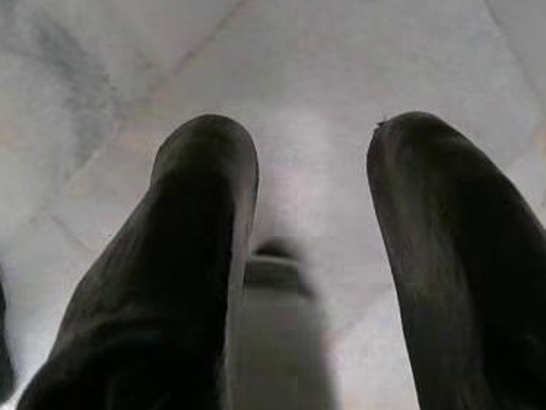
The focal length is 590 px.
**Question:** Estimate the distance from the camera to point x=489, y=136. In centimetres, please.
**Answer:** 63.4cm

**Question:** Give the depth of point x=390, y=401 relative to the camera. In centimetres, please.
**Answer:** 65.2cm

**Question:** Distance of point x=117, y=361 relative to point x=502, y=113 in centimetres?
**Answer:** 62.0cm

